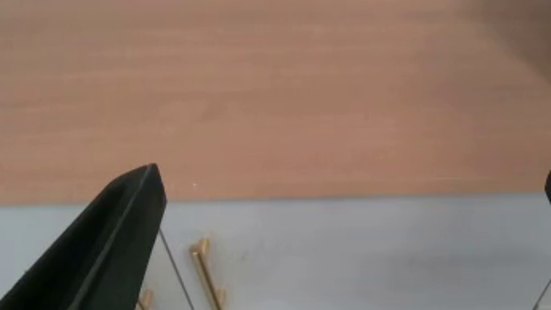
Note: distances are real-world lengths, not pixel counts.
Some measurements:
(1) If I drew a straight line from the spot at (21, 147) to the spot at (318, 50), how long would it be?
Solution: 29.5 cm
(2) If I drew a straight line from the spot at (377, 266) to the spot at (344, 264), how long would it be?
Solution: 3.5 cm
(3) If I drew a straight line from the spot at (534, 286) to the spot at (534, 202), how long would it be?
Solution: 18.4 cm
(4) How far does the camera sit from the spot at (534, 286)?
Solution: 55.9 cm
